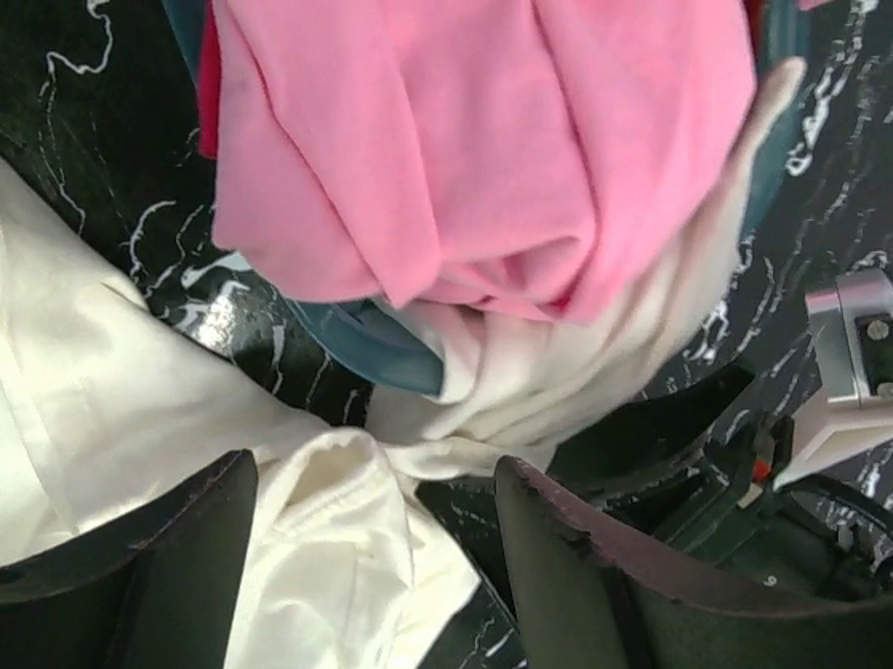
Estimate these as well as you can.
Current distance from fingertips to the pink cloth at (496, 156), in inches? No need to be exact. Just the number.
4
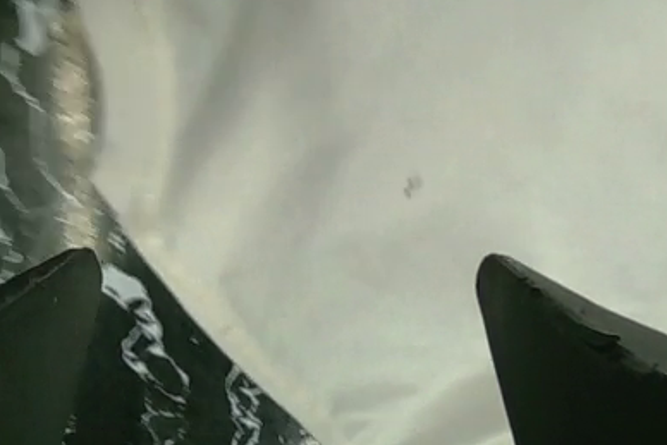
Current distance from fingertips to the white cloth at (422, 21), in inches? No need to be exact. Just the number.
6
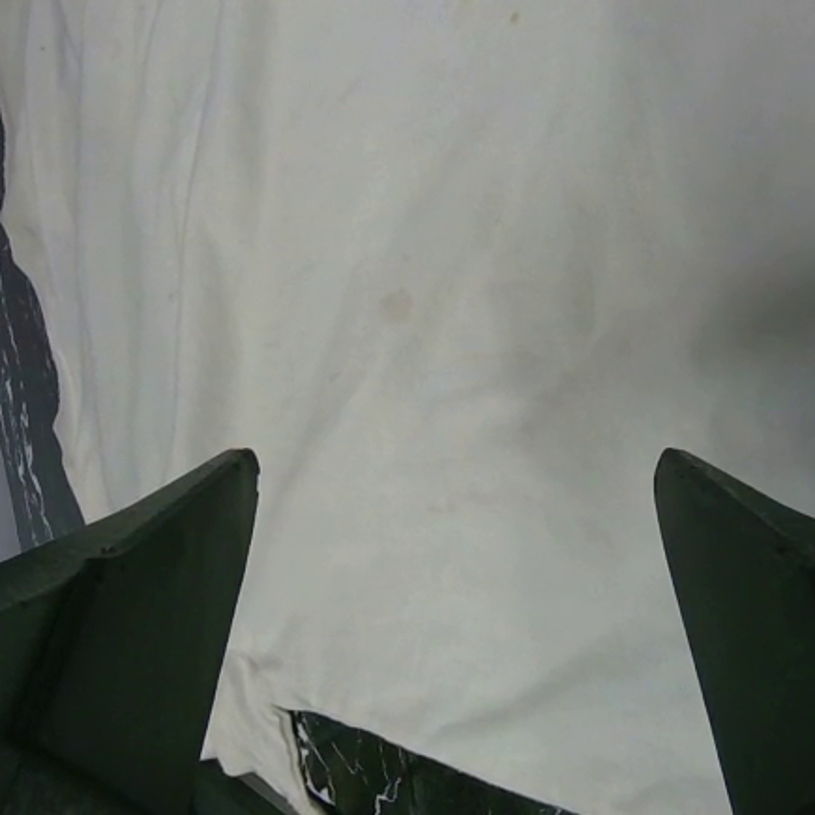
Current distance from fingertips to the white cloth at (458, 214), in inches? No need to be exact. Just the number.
4
